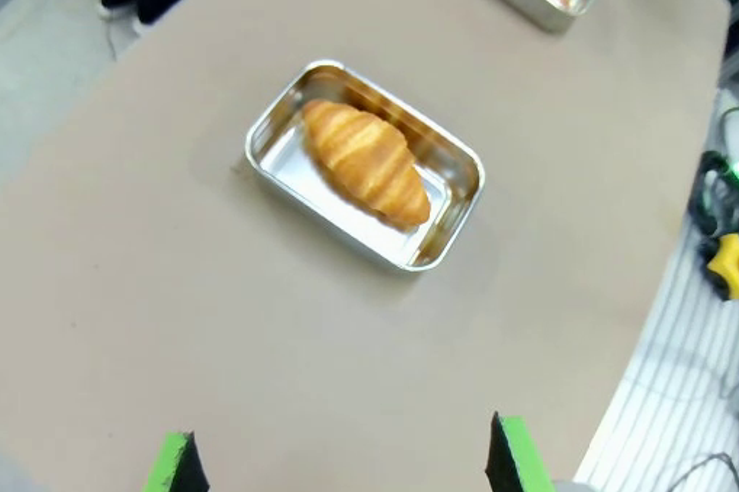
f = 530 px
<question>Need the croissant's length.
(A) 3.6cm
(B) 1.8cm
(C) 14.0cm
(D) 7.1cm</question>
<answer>C</answer>
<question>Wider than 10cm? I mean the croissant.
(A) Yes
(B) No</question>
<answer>B</answer>
